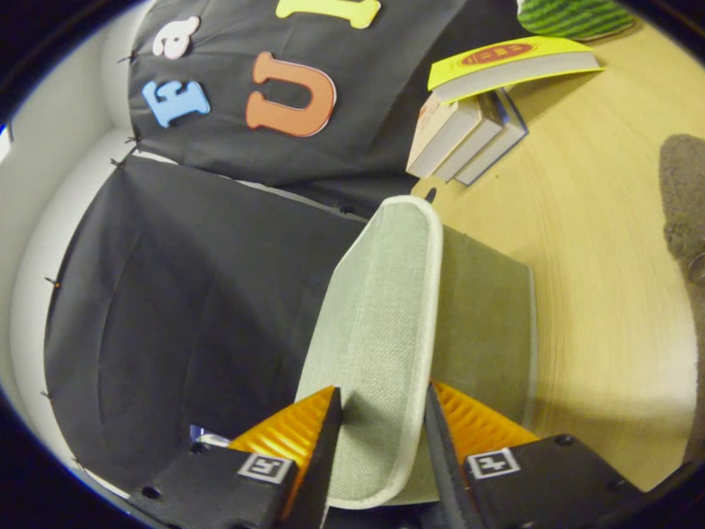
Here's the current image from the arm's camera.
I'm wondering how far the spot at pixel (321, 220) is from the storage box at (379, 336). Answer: around 94cm
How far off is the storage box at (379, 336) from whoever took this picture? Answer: around 14cm
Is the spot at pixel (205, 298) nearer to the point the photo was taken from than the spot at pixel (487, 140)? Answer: no
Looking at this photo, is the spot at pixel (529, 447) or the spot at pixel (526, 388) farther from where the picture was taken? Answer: the spot at pixel (526, 388)
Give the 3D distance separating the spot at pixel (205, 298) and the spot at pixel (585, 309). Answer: around 106cm
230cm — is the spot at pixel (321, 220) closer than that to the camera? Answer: yes
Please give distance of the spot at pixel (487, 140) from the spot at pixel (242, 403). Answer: around 113cm
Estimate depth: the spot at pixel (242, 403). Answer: around 86cm
